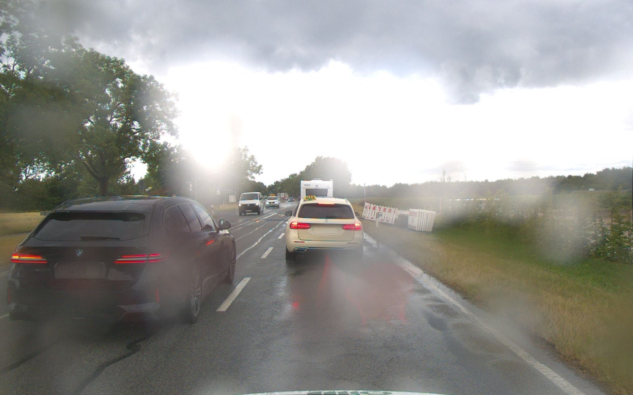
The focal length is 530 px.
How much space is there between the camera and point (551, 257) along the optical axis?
15.0 metres

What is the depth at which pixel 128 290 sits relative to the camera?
4.78 metres

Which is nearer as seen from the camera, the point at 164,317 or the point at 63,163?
the point at 164,317

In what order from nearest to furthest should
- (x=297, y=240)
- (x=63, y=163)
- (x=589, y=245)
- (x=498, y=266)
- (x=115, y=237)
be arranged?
(x=115, y=237) < (x=297, y=240) < (x=498, y=266) < (x=589, y=245) < (x=63, y=163)

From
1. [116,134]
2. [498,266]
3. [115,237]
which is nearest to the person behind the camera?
[115,237]

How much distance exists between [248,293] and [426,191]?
131ft

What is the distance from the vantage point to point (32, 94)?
83.5 feet

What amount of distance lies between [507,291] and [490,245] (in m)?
11.7

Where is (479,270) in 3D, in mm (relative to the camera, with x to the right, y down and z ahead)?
(3172, 1459, 10667)

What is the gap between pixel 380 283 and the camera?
31.2ft

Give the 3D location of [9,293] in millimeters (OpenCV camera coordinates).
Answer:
(-2884, 872, 4915)

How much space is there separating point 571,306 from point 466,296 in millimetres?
1517

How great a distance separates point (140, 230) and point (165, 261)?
0.37 m

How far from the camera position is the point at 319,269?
11.5 metres

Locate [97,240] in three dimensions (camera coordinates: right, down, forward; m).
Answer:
(-2.07, 0.40, 4.92)

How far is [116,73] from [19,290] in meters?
39.7

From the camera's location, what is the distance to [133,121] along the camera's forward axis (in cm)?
3922

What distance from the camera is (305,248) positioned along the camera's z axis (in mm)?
11627

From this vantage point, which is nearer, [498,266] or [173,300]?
[173,300]

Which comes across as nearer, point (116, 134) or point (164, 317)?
point (164, 317)

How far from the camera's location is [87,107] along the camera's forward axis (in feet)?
122

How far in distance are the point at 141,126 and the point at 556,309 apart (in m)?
36.9

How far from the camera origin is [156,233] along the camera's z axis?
4996mm
